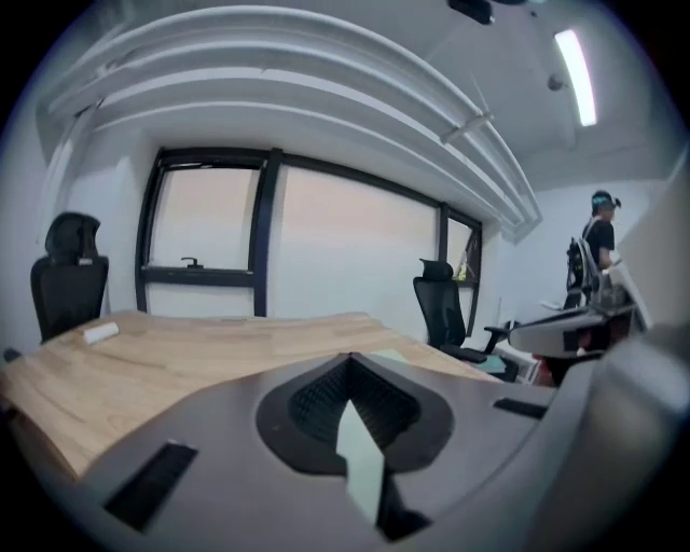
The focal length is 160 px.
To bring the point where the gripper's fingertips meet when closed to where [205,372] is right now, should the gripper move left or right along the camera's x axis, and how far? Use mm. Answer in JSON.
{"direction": "left", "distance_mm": 324}

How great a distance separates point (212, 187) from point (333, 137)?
31.51 inches

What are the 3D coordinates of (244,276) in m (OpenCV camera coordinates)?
(-0.608, 0.008, 0.880)

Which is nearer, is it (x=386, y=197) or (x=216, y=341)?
(x=216, y=341)

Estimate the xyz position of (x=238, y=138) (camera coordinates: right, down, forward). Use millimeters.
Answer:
(-653, -830, 709)

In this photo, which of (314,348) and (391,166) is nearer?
(314,348)

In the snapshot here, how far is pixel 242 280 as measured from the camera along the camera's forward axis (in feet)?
2.879

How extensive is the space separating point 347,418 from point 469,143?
1.581 metres

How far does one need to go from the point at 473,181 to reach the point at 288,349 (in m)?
1.985

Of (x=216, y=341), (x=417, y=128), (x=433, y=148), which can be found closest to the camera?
(x=216, y=341)

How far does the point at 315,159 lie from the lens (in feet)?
3.242

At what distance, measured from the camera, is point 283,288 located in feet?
3.335

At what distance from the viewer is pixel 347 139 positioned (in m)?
0.797

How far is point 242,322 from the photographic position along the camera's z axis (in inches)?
23.09

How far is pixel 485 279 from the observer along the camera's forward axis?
5.632ft

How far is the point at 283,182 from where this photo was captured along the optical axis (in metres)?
0.962

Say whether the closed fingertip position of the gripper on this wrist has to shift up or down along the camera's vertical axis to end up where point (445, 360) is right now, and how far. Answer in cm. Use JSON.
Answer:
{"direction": "down", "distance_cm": 19.4}

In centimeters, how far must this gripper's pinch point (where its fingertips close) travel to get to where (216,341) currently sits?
53.0

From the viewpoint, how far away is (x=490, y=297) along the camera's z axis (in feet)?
5.488

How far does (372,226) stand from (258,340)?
3.527 feet

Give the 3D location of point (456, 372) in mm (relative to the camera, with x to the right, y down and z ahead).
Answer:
(284, 252, 339)

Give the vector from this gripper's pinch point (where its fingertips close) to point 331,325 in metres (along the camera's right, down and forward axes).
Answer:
(-0.072, 0.158, 0.561)

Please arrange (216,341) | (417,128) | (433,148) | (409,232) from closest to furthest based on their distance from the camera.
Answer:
(216,341), (417,128), (433,148), (409,232)

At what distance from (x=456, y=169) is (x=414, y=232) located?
0.701m

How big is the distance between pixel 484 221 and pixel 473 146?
1.261m

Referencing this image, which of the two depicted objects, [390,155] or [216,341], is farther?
[390,155]

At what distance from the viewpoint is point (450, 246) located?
1.614 meters
